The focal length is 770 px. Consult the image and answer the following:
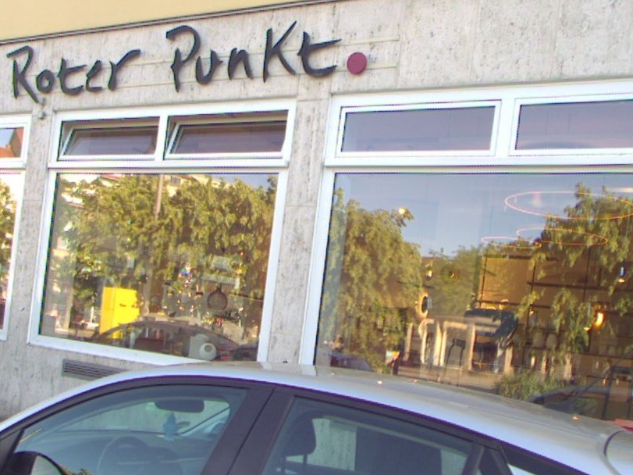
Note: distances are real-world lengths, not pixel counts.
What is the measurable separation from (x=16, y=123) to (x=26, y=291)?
1.98m

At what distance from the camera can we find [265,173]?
24.6ft

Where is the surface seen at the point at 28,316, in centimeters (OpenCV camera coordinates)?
(-334, 88, 874)

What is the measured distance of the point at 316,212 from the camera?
23.3 feet

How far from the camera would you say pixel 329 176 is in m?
7.16

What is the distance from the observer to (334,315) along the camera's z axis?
24.3ft

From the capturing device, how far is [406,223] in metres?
15.4

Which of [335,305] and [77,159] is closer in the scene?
[335,305]

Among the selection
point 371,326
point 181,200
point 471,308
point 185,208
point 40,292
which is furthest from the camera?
point 371,326

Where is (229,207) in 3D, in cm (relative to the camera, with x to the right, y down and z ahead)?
(-197, -60, 1720)

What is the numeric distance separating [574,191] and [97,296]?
29.2 m

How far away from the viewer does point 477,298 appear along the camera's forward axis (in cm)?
1207

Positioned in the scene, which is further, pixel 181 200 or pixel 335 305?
pixel 181 200

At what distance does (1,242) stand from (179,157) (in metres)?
9.25

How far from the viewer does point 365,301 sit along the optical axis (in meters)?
27.6

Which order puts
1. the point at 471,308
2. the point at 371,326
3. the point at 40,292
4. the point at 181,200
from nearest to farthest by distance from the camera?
the point at 40,292 < the point at 471,308 < the point at 181,200 < the point at 371,326

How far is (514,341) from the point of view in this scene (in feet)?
90.4

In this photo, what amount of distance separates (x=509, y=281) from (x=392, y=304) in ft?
14.0

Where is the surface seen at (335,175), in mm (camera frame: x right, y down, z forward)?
(154, -518, 7096)

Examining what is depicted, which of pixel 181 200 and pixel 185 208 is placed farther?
pixel 185 208

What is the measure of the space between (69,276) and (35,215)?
2.63 ft

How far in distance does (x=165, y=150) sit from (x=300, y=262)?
2.09 m

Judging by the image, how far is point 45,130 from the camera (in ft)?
29.6
